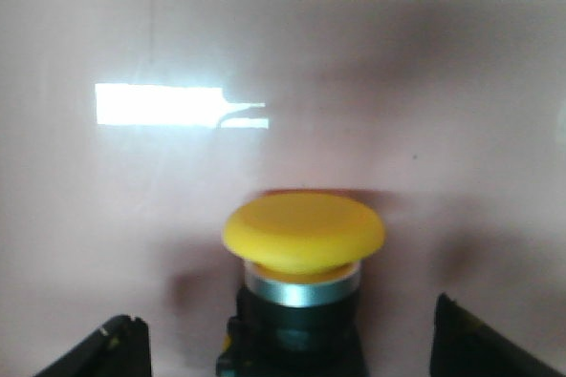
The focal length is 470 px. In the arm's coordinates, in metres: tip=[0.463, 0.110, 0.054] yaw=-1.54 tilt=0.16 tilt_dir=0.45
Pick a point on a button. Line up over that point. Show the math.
Button: pixel (303, 238)
Going straight down, the gripper lands at: (290, 346)
Error right in the picture ≈ 0.004 m
Error up in the picture ≈ 0.030 m
Picture right, in the arm's axes = (cos(yaw), sin(yaw)) = (cos(-1.54), sin(-1.54)) = (0.031, -1.000)
Picture up, in the arm's axes = (-sin(yaw), cos(yaw)) = (1.000, 0.031)
Move = error right × picture right + error up × picture up = 0.004 × (0.031, -1.000) + 0.030 × (1.000, 0.031) = (0.030, -0.003) m
New position = tip + move = (0.463, 0.110) + (0.030, -0.003) = (0.493, 0.107) m
Length of the move = √(0.030² + (-0.003)²) = 0.030 m
Lined up to begin with (within 0.02 m)? 0.030 ≥ 0.02, so no
